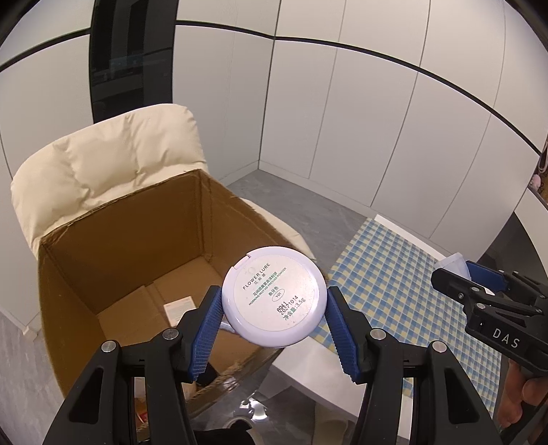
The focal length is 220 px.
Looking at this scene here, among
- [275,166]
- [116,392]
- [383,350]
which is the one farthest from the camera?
[275,166]

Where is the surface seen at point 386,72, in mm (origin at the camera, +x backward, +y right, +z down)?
(-872, 605, -823)

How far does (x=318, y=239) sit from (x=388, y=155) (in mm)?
651

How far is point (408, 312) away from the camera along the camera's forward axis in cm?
38.0

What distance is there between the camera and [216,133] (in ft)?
3.79

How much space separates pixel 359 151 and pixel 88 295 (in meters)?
1.39

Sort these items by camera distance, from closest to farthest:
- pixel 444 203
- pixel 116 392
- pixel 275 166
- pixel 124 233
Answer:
pixel 116 392 → pixel 124 233 → pixel 444 203 → pixel 275 166

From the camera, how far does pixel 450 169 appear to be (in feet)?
3.04

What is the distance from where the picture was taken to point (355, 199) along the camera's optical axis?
140.2cm

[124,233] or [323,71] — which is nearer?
[124,233]

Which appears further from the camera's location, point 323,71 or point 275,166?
point 275,166

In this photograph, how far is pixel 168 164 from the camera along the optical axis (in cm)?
49.1

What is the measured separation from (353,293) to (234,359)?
10.25 inches

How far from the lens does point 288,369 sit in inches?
11.21

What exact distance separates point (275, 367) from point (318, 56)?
4.731 feet

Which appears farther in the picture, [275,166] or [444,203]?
[275,166]

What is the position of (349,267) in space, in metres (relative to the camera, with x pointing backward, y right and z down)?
(-0.461, 0.167, 0.098)

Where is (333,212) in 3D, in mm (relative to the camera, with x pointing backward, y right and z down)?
(-1407, 389, -70)

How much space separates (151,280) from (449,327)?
2.209 ft

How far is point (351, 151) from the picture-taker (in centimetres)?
124.9

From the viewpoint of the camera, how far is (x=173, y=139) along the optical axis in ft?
1.54

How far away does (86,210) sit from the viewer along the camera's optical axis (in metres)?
0.38

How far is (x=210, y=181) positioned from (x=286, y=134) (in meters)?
1.24
